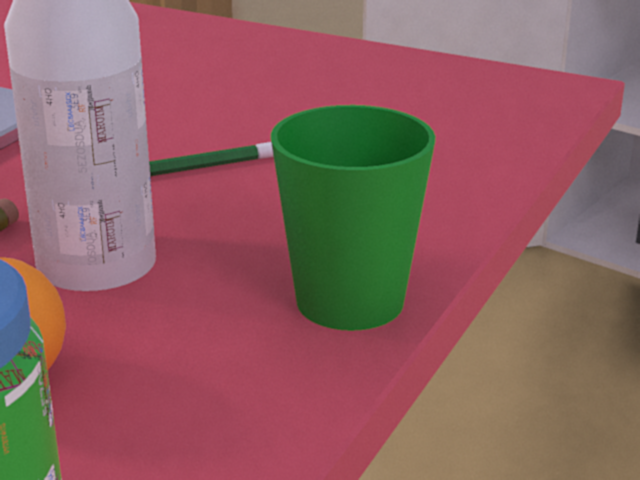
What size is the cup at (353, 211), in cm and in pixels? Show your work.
Actual size: about 11.0 cm
Opposite edges: (353, 105), (353, 330)
Size in pixels = 330 - 105 = 225 px
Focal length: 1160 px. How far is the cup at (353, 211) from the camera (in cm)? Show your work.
Depth = focal length * actual size / size in pixels = 1160 * 11.0 / 225 = 56.7 cm
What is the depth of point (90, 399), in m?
0.509
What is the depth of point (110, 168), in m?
0.564
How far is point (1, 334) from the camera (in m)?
0.313
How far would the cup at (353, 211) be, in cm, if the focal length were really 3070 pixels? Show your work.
Depth = focal length * actual size / size in pixels = 3070 * 11.0 / 225 = 150.1 cm
